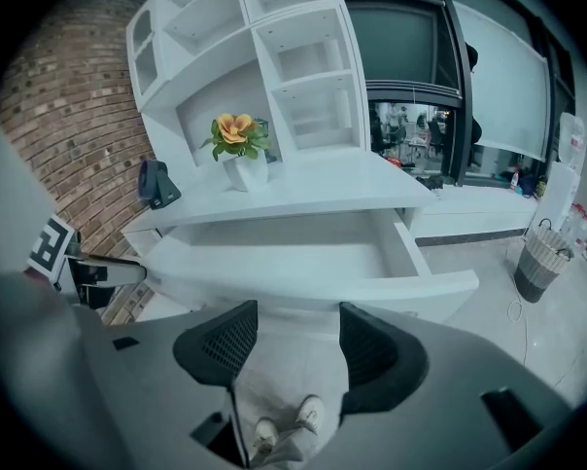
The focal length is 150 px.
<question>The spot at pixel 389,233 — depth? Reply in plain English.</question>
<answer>It's roughly 20.5cm from the lens.</answer>
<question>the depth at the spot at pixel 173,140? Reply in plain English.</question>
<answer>Somewhere near 64.2cm.</answer>
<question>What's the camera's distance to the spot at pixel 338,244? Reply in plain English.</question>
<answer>The depth is 28.7cm.</answer>
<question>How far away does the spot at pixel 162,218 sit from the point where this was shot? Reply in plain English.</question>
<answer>30.6cm from the camera.</answer>
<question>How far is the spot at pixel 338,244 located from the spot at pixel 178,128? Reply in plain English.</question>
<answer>111.4cm or so.</answer>
